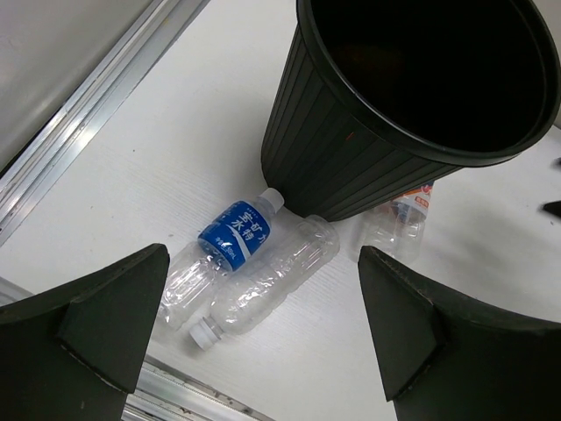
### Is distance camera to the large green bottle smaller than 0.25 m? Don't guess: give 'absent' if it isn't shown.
absent

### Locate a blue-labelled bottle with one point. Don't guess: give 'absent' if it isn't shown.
x=230, y=248

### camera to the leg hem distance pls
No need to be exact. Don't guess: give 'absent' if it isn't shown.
absent

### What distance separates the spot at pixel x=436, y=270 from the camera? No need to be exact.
0.52 m.

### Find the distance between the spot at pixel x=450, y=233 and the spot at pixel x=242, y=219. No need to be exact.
0.35 m.

